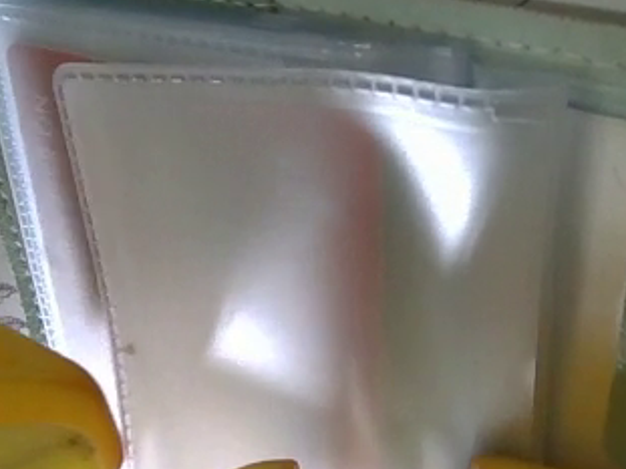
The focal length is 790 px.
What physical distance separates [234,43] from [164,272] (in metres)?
0.033

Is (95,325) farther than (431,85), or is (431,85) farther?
(95,325)

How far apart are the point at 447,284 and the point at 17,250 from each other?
0.100 metres

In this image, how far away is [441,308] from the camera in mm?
80

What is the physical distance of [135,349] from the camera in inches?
4.36

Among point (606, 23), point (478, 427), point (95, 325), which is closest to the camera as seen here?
point (606, 23)

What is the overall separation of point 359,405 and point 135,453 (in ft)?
0.163

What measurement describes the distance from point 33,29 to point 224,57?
1.18 inches

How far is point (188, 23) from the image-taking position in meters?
0.084

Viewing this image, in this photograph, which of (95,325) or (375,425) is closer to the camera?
(375,425)

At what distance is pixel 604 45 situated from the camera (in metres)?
0.066

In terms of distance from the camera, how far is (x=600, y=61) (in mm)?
67

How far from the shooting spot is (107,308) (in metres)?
0.111

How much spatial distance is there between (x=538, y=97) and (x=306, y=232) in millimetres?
29

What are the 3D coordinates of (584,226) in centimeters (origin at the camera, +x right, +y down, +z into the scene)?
(2.5, -0.1, 7.2)

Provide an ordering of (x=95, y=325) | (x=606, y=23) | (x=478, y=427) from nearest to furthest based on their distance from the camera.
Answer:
(x=606, y=23) → (x=478, y=427) → (x=95, y=325)

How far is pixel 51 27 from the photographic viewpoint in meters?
0.094

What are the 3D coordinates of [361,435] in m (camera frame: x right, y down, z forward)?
(0.006, 0.024, 0.094)

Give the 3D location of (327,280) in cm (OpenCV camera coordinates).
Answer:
(0.2, 0.5, 8.6)

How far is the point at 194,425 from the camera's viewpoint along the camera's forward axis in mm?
111

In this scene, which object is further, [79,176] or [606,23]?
[79,176]

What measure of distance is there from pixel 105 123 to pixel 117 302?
0.027 meters

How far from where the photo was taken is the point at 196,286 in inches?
3.86
